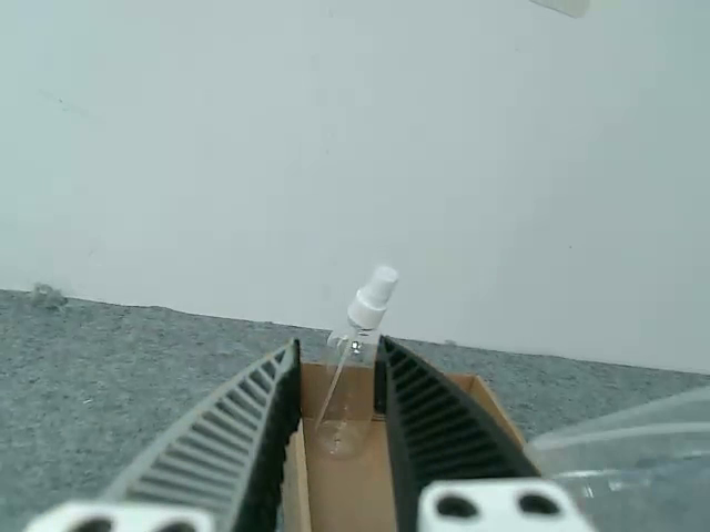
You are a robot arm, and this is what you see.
Roughly how far is pixel (122, 330) from pixel (29, 452) in the actual scene? [centimetres]
Answer: 14.5
Report the depth value at pixel (29, 452). [centimetres]
Answer: 33.3
What's the distance from my viewpoint to pixel (122, 330)? [centimetres]
Answer: 46.2
In this picture, how far from the camera is pixel (308, 170)? [centimetres]
Answer: 46.7
What is the true 3D distance from pixel (308, 170) to pixel (195, 205)? [centimetres]
Answer: 11.2
what is distance between pixel (314, 69) and pixel (63, 335)
[centimetres]
Answer: 31.8
Quick one: depth of pixel (195, 205)? [centimetres]
Answer: 47.2
What's the z-distance of pixel (314, 69) from the camera? [centimetres]
Answer: 43.0
